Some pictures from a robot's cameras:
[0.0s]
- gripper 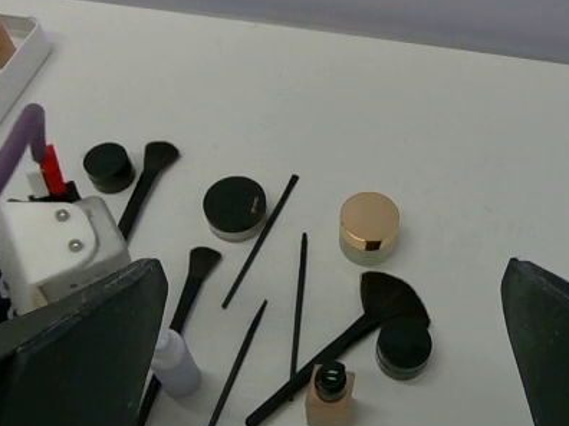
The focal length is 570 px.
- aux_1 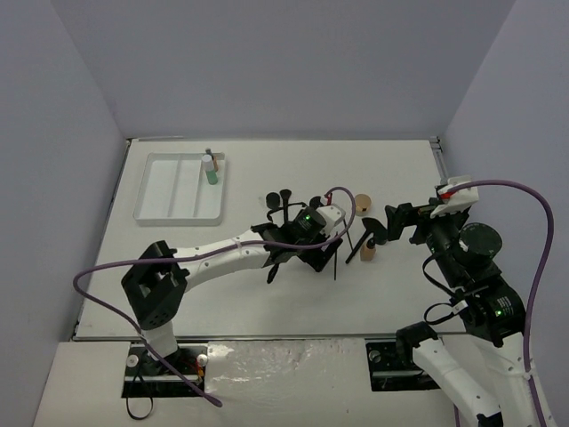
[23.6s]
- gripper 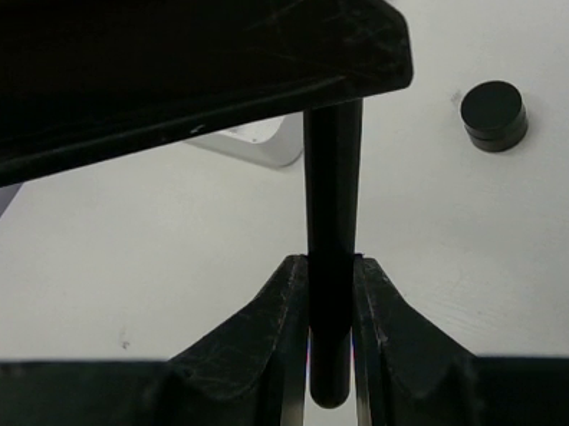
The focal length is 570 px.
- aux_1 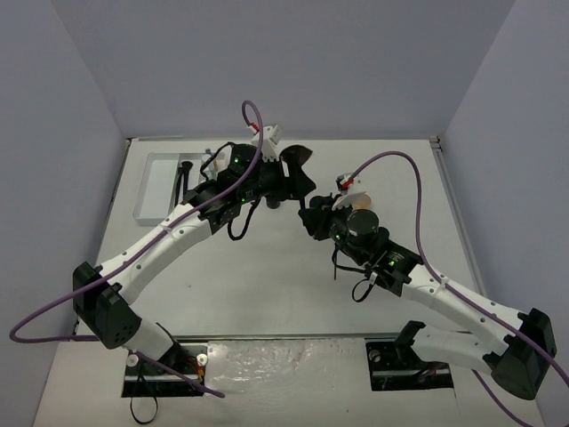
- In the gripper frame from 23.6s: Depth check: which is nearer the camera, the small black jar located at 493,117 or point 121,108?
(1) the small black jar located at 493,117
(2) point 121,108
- 2
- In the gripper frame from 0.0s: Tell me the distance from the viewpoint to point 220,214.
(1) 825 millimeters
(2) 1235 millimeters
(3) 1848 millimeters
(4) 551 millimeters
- 4
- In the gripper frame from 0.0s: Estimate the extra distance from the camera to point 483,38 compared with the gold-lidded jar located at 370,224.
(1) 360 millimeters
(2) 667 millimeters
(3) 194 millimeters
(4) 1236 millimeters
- 3
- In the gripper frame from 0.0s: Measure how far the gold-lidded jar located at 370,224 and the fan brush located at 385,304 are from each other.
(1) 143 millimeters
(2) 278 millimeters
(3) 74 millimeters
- 3
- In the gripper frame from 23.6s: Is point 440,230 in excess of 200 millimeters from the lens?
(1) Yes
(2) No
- 1
